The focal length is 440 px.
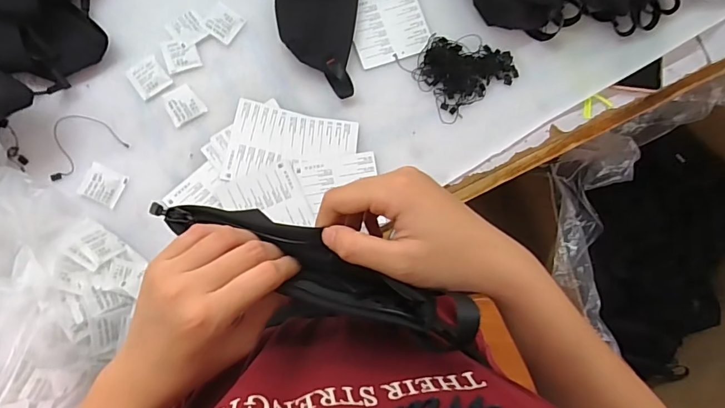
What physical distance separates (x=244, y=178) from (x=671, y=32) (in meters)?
0.599

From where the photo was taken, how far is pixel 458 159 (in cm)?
57.1

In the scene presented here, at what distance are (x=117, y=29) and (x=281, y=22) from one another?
19.1 cm

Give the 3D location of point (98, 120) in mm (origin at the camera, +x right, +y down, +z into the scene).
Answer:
(-308, -98, 517)

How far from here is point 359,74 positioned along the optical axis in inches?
22.12

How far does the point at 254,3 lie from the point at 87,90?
22.4 centimetres

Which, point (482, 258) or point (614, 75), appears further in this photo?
point (614, 75)

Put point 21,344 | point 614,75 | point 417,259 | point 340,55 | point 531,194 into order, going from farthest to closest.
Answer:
point 531,194, point 614,75, point 340,55, point 21,344, point 417,259

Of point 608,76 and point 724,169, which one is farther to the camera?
point 724,169

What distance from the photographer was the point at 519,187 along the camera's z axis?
88.3cm

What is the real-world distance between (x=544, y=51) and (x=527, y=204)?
0.335 metres

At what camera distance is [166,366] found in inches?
10.19

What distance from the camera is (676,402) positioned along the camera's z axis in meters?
0.904

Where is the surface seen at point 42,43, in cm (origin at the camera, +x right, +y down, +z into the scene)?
(-34.9, -17.5, 48.4)

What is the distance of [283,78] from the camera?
1.789 ft

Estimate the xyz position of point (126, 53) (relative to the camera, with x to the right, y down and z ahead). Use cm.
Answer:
(-27.8, -17.8, 52.1)

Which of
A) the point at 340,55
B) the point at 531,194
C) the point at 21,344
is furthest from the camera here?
the point at 531,194

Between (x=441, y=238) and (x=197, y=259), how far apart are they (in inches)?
5.63

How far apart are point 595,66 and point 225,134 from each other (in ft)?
1.620

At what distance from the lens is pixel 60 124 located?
509 millimetres

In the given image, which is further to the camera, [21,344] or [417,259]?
[21,344]

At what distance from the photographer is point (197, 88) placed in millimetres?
533

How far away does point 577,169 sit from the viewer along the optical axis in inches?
30.19
